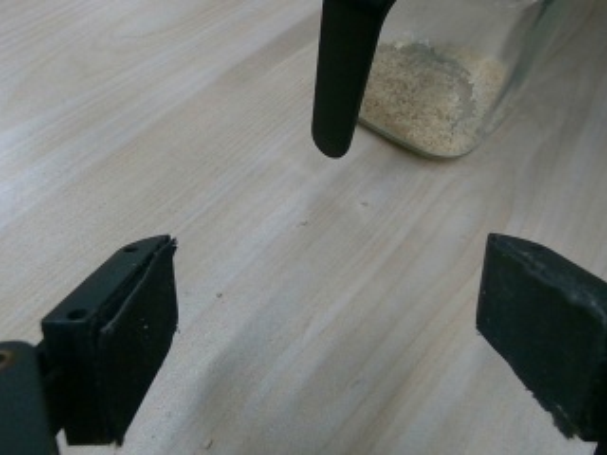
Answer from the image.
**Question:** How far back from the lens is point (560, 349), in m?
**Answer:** 0.070 m

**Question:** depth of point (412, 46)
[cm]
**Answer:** 16.8 cm

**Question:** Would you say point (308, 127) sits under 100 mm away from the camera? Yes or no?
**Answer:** no

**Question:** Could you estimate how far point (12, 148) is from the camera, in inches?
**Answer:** 6.7 in

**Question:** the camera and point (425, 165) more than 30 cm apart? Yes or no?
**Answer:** no

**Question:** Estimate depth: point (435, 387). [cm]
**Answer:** 11.9 cm

